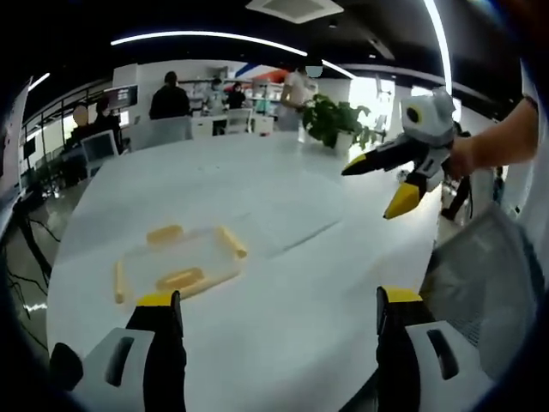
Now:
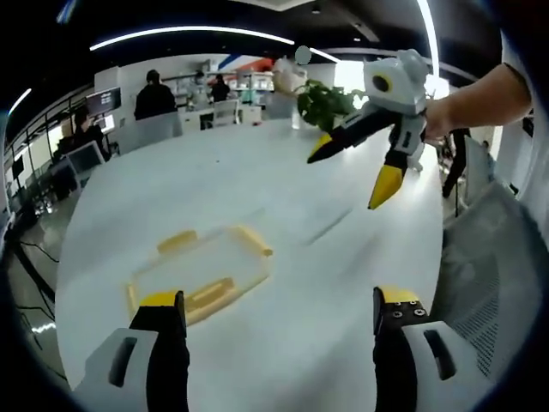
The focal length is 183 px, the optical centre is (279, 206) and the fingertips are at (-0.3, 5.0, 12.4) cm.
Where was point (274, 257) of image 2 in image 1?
[247, 259]
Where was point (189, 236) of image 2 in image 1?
[175, 231]
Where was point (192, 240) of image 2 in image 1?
[178, 236]
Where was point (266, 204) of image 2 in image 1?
[253, 210]
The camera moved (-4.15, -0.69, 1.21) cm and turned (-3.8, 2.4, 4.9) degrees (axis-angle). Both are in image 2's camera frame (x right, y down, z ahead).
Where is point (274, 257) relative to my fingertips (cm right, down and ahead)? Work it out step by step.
Same point in image 1: (247, 259)
Lens distortion: small
With the camera's turn undone = (247, 259) rotated by (3.8, -2.4, -4.9) degrees = (244, 249)
Shift in x = 244 − 274 = -30 px
Pixels from centre = 244 − 279 = -35 px
Depth = (focal length × move right − pixels from centre × move ahead) / shift = (183 × (-4.15) − (-35) × 1.21) / (-30) = (-759.45 − (-42.35)) / (-30) = -717.1 / (-30) = 23.9 cm
Right of the camera ≈ -0.6 cm
Down from the camera ≈ 6.9 cm
From the fingertips = (right, down, depth) − fingertips = (-0.6, 6.9, 23.9) − (-0.3, 5.0, 12.4) = (-0.3, 1.9, 11.5) cm
If I closed now, would that point be between the fingertips? no
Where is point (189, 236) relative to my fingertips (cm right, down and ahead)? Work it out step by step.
Same point in image 1: (175, 231)
Lens distortion: too large to triangulate
Depth by eye ≈ 22.5 cm
Right of the camera ≈ -12.3 cm
Down from the camera ≈ 4.1 cm
From the fingertips = (right, down, depth) − fingertips = (-12.3, 4.1, 22.5) − (-0.3, 5.0, 12.4) = (-12.0, -0.9, 10.1) cm
If I closed now, would that point be between the fingertips? no
